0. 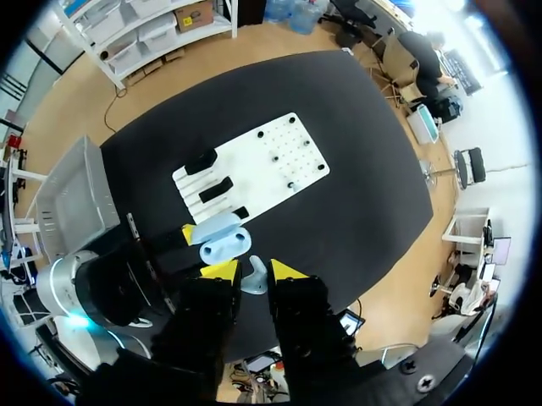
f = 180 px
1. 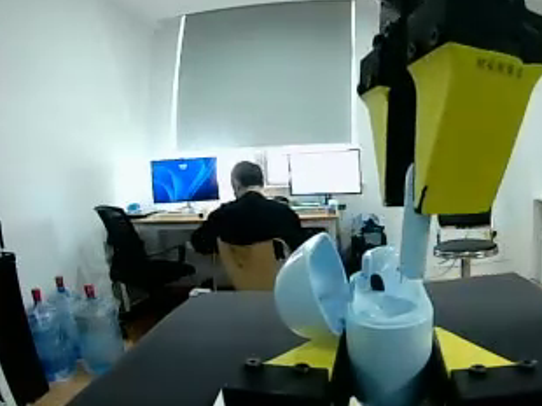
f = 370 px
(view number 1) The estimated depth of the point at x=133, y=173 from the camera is 297.7 centimetres.
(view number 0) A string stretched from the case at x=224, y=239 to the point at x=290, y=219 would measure 22.0 centimetres.
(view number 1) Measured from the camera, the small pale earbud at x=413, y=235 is 9.0 centimetres away.
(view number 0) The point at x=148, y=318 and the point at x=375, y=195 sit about 65.0 centimetres from each other.
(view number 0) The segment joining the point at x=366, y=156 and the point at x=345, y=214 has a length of 16.4 centimetres.
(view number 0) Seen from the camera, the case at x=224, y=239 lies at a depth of 15.8 centimetres.
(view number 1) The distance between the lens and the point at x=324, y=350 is 9.7 centimetres.
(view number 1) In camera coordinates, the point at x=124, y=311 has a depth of 253.7 centimetres.
